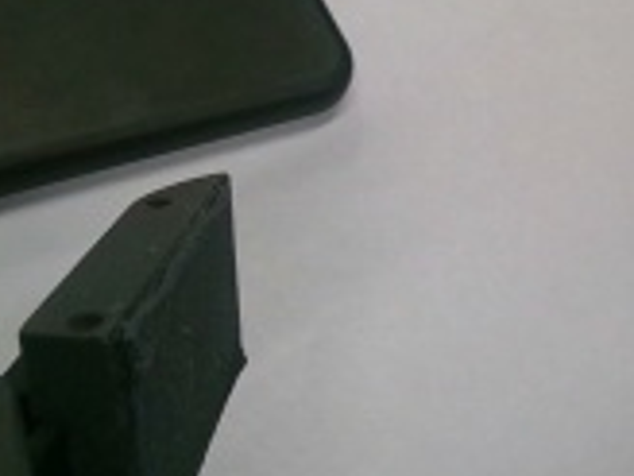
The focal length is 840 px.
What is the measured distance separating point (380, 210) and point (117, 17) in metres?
0.067

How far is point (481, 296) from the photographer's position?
18.6 cm

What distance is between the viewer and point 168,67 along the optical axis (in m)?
0.172

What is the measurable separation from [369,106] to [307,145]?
20mm

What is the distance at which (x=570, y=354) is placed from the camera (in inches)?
7.37

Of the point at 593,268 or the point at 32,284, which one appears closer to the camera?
the point at 32,284

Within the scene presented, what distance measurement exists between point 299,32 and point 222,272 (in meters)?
0.101

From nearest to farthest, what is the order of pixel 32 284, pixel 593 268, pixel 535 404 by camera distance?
pixel 32 284 → pixel 535 404 → pixel 593 268

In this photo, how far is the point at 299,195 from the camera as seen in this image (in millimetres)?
182

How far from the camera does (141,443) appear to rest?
7.0 centimetres

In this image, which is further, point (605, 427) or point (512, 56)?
point (512, 56)

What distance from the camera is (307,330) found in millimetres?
170

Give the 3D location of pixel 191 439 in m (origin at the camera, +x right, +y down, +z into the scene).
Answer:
(-0.012, 0.020, 0.085)

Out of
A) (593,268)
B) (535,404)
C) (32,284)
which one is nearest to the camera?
(32,284)

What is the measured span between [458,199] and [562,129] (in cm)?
4.2

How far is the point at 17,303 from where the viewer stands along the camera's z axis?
15.4 centimetres

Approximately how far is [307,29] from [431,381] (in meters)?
0.082

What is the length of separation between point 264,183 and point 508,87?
0.246 ft

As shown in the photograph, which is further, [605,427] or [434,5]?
[434,5]

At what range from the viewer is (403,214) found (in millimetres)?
188

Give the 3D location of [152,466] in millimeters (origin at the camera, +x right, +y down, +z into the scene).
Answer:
(-14, 19, 73)

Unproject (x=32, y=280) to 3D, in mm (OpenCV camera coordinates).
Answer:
(-50, 8, 157)

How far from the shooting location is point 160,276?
79 mm
